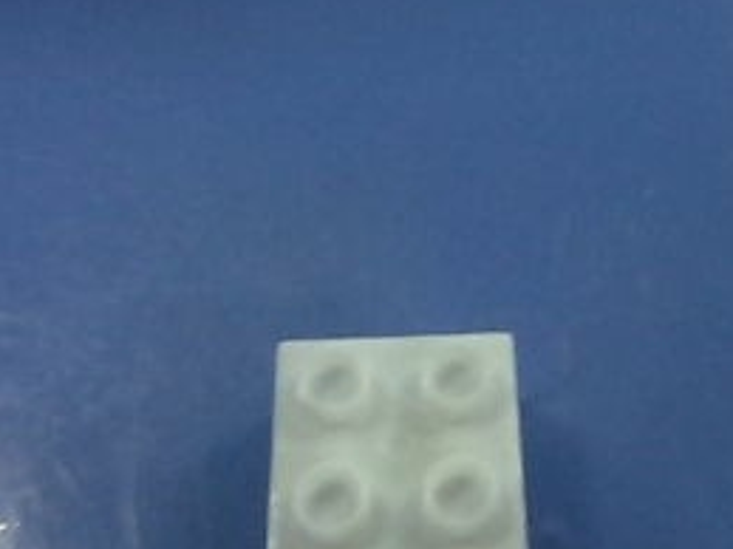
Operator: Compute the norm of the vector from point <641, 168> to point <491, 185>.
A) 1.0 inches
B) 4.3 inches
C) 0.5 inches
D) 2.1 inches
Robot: A
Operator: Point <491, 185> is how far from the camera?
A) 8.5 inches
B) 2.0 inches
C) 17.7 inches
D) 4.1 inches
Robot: A
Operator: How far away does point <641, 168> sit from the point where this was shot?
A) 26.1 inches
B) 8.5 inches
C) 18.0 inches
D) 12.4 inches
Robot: B
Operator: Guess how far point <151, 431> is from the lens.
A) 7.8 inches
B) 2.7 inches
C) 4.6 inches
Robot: A
